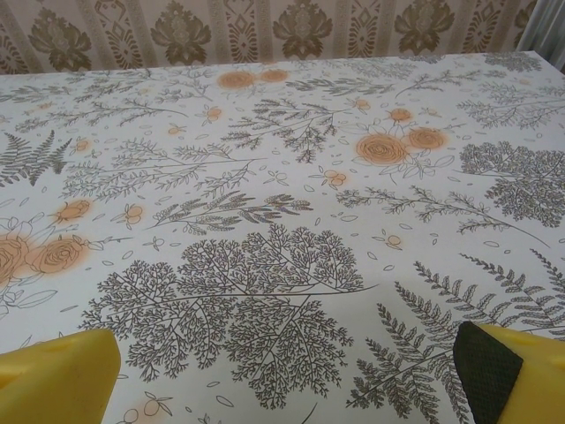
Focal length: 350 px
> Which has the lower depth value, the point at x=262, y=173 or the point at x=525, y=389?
point at x=525, y=389
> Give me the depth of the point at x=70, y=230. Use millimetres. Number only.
230
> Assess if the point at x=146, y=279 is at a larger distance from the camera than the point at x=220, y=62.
no
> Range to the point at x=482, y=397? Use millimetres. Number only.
82
